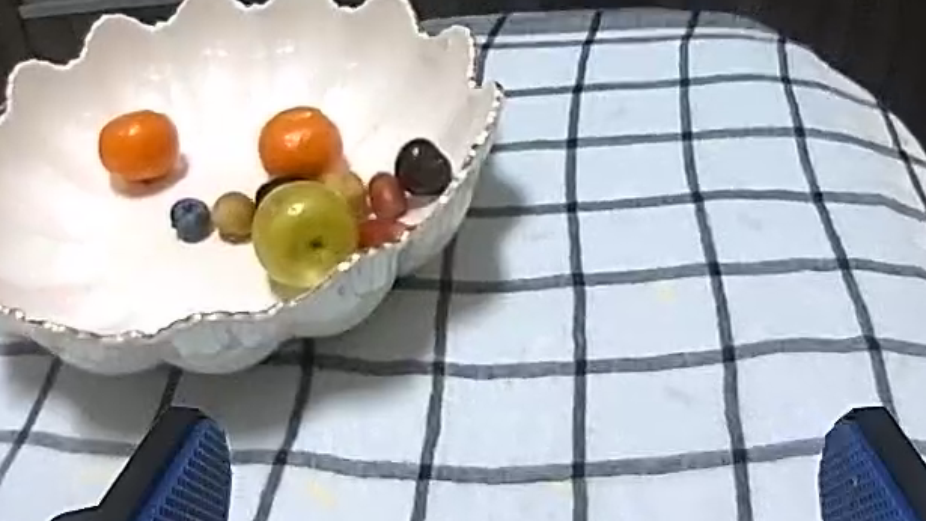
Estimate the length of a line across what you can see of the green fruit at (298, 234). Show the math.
Real size ~ 4.6 cm
Edge pixels: (259, 261), (345, 204)
Size in the image = sqrt((345 - 259)**2 + (261 - 204)**2) = 103 px
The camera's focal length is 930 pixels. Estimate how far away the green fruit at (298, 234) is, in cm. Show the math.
Depth = focal length * real size / size in the image = 930 * 4.6 / 103 = 41.5 cm
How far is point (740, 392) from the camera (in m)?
0.356
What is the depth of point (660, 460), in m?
0.334
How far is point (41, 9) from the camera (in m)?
0.861
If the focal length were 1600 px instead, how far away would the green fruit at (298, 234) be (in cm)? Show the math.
Depth = focal length * real size / size in the image = 1600 * 4.6 / 103 = 71.5 cm
